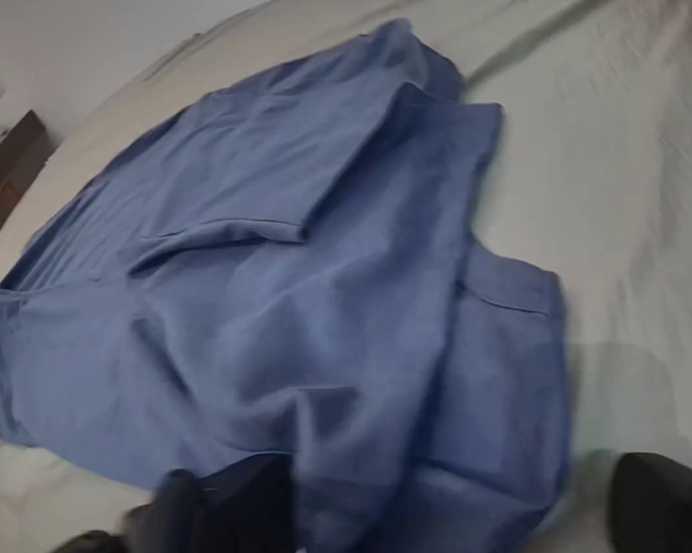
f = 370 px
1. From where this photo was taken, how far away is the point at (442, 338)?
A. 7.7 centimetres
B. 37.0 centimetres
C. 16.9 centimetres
C.
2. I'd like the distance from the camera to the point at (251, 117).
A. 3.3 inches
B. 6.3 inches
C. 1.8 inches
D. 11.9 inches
D.
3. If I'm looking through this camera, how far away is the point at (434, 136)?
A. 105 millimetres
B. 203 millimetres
B.
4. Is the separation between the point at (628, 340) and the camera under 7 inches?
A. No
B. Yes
B.
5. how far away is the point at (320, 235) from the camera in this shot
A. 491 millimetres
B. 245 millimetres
B.
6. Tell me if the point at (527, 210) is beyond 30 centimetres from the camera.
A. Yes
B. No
B.
